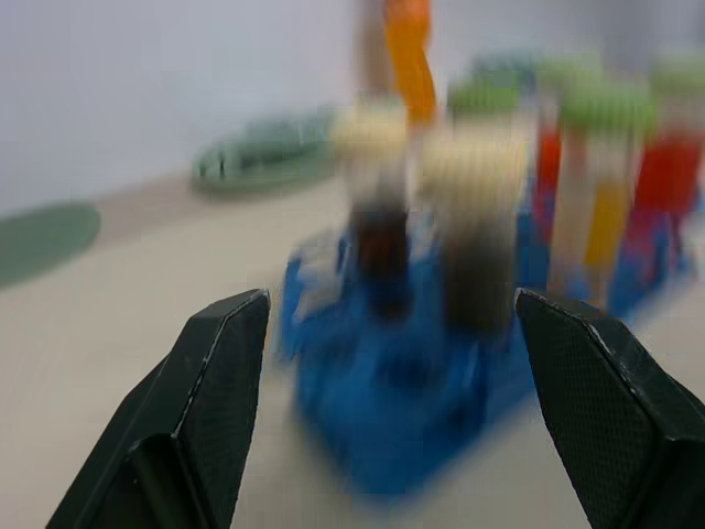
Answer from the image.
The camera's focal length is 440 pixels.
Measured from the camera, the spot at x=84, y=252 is 40.5 centimeters away.
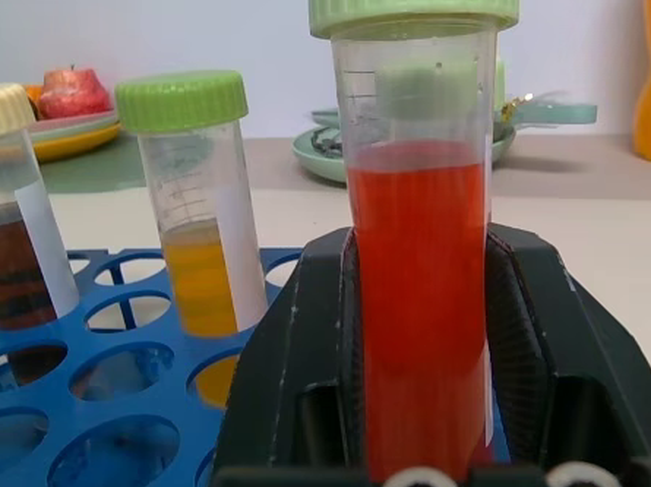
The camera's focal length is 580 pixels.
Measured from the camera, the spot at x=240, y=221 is 16.3 centimeters away.
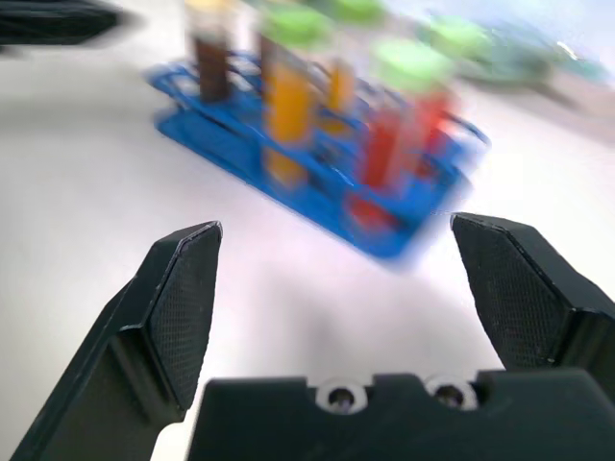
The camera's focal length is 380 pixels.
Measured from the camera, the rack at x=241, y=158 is 26.6 centimeters away.
